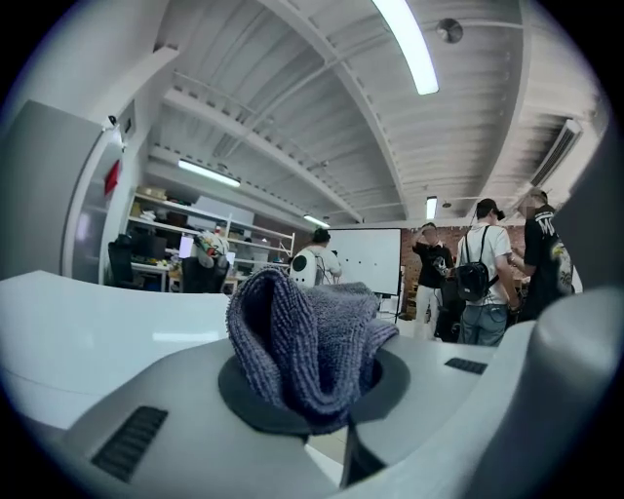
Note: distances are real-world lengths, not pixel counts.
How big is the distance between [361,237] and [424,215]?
3.51m

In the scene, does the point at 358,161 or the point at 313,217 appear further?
the point at 313,217

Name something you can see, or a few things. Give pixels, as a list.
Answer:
- cloth (307, 341)

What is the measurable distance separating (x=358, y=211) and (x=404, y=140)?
2.86 metres

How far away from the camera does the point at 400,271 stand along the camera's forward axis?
5.832ft

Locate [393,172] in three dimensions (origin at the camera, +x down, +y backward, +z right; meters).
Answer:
(-1.267, -2.129, 1.418)

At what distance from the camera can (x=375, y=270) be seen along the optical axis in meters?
1.93

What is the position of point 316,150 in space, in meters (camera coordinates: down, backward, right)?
(-1.614, -2.173, 0.116)

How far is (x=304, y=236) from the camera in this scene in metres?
5.58

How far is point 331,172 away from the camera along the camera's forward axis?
2.73 metres

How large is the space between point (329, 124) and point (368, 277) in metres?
2.18

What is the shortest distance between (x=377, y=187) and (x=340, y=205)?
1.10 metres

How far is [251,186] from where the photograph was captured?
11.555 feet

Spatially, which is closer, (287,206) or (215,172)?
(215,172)

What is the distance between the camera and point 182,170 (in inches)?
94.62

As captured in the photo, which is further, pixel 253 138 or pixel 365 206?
pixel 365 206

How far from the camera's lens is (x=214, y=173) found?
85.21 inches

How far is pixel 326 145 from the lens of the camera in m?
2.03
